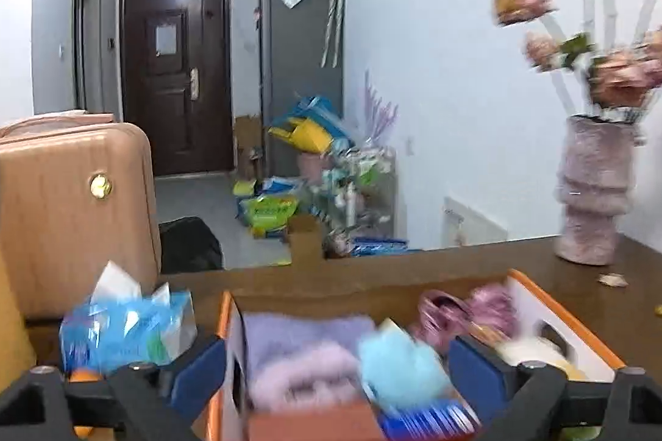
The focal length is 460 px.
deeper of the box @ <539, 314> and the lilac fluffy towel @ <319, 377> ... the box
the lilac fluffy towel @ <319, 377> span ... 3.8 inches
